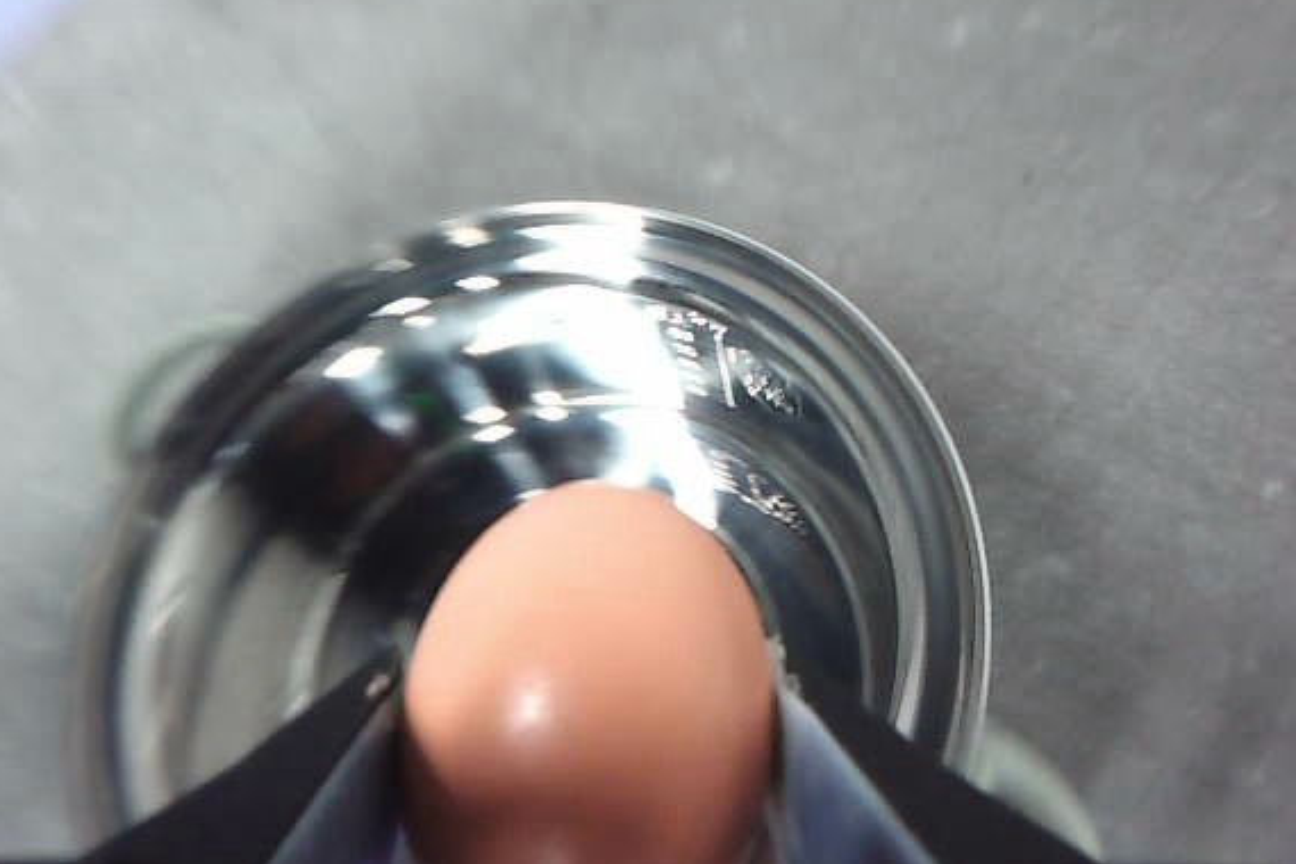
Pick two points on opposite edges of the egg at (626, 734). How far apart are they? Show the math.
Physical size: about 4.0 cm
Endpoints: (405, 734), (771, 734)
Size in pixels = 771 - 405 = 366 px
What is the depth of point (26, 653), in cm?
45.4
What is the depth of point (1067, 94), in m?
0.440
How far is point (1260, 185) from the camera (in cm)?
40.2
